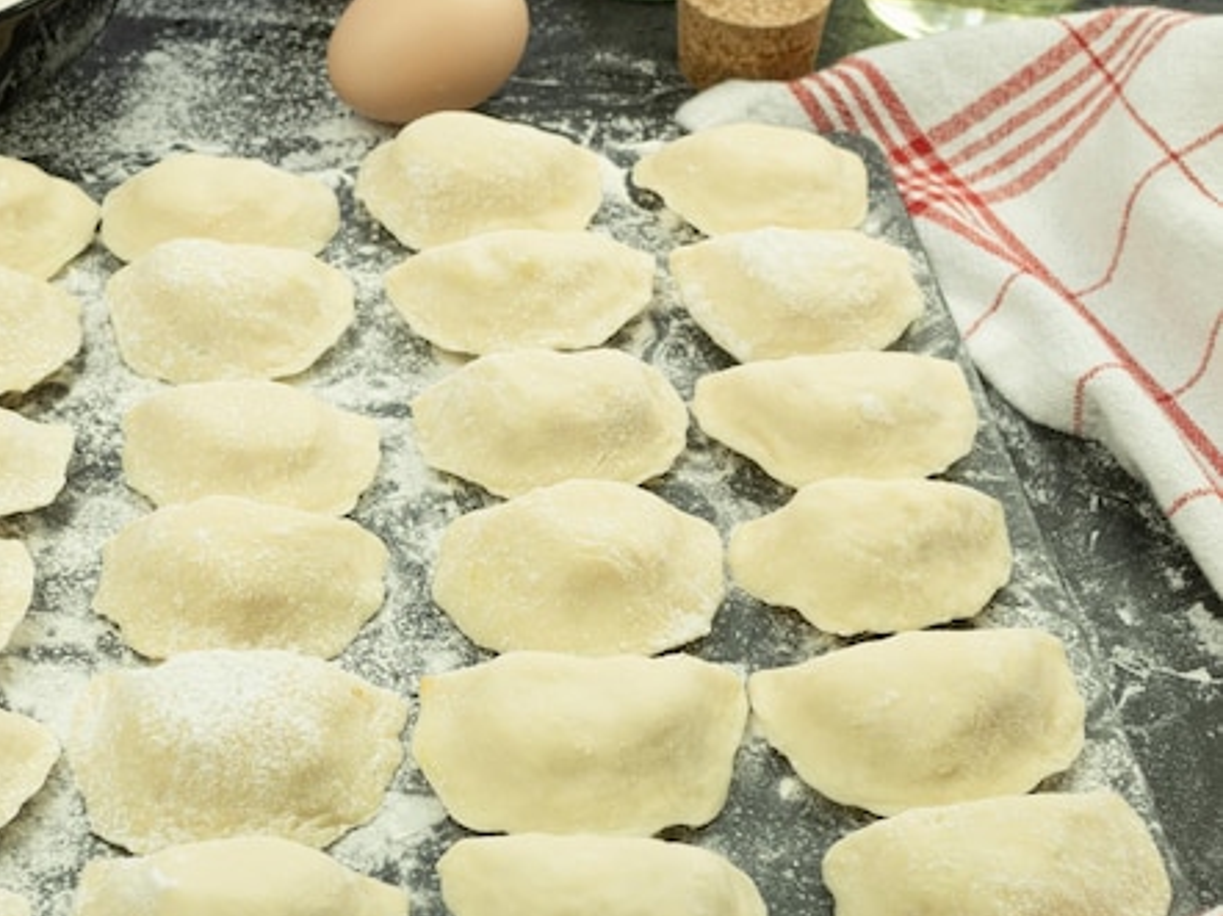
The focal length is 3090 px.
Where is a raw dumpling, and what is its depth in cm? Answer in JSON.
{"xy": [997, 889], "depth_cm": 68.2}
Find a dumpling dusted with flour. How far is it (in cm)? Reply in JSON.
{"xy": [233, 748], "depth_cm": 70.6}
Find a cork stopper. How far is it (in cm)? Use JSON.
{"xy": [748, 12], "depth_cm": 91.3}
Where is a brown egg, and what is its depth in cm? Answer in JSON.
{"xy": [427, 37], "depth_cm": 88.6}
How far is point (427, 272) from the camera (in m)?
0.829
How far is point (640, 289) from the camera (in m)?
0.830
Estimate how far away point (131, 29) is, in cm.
96.3
